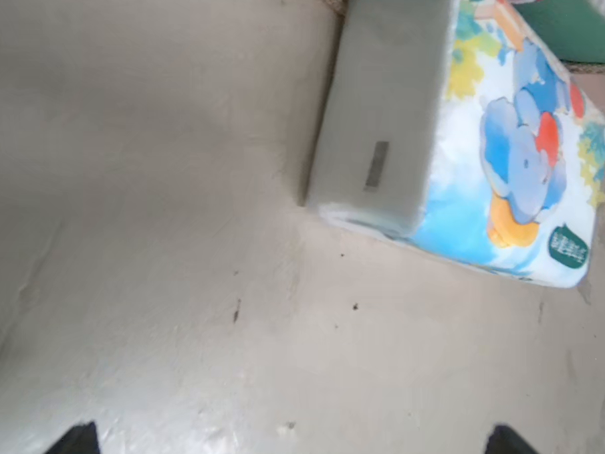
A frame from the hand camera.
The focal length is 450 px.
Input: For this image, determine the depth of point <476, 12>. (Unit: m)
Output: About 0.141 m.
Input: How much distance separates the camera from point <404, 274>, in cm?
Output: Estimated at 21.3 cm.
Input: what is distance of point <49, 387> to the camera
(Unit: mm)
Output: The camera is 123 mm from point <49, 387>.
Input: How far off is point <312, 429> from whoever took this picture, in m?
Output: About 0.186 m from the camera.
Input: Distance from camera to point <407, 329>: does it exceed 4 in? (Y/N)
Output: Y
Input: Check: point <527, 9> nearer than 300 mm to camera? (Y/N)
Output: Y
